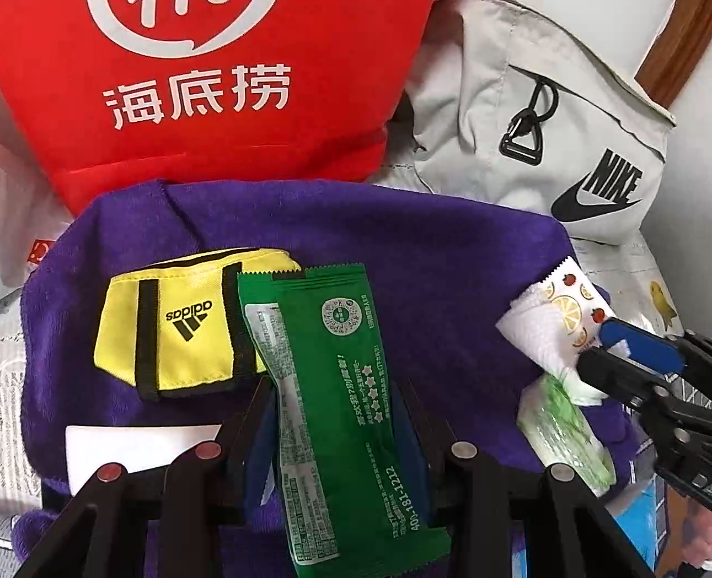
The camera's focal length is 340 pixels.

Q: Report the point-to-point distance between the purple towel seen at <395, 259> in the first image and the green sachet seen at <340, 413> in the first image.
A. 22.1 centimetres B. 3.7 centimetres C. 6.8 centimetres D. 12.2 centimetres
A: D
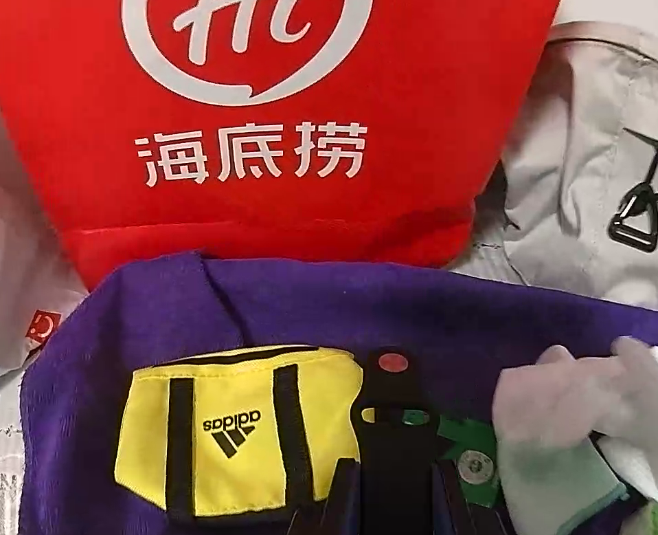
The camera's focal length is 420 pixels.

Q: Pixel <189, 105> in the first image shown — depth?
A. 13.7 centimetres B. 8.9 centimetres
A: A
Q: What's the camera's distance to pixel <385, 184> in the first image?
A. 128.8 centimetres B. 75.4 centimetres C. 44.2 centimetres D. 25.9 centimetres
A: D
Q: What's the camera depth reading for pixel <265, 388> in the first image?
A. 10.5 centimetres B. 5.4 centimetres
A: A
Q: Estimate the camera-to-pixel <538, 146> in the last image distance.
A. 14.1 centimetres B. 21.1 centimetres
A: B
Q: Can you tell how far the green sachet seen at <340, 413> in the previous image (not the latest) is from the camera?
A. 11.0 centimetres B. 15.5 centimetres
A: A
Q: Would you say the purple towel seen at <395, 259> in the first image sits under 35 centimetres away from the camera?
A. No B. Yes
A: B
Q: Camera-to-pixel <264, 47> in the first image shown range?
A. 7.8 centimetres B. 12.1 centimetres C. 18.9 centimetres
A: B
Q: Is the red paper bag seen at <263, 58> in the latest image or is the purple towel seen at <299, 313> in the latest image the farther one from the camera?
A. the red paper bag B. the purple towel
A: B
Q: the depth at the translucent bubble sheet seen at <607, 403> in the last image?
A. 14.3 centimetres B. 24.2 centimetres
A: A
